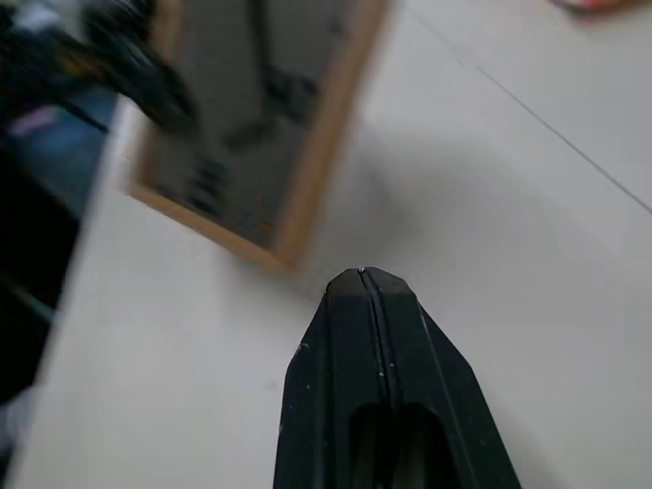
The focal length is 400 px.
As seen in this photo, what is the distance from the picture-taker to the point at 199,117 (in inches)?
7.89

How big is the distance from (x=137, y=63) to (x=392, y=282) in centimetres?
18.3

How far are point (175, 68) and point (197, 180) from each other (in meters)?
0.056

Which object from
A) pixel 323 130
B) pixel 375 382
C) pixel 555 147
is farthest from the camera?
pixel 555 147

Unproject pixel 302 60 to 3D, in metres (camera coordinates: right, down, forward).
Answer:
(-0.008, -0.080, 0.174)

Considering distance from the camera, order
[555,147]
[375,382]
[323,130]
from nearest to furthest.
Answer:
[375,382] < [323,130] < [555,147]

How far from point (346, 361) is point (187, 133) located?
0.176 m

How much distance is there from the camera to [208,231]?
0.682 ft

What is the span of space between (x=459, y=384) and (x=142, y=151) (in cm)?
20.8

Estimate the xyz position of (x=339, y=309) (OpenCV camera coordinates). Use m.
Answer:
(0.003, 0.012, 0.072)

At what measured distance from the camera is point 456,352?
0.066m

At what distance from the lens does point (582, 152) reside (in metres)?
0.244

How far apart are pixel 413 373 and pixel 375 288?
0.066 feet

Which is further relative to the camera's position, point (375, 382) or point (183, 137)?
point (183, 137)

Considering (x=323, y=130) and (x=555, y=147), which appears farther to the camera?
(x=555, y=147)

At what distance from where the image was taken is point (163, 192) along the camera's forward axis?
0.218 meters

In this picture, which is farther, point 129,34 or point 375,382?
point 129,34

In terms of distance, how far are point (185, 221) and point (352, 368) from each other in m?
0.173

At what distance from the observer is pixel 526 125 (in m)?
0.269

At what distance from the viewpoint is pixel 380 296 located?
7.4 cm

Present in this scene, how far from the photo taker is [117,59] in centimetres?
19.7

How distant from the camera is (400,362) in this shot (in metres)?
0.062

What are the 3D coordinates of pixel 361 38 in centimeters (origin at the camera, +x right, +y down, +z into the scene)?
(1.7, -8.4, 16.3)
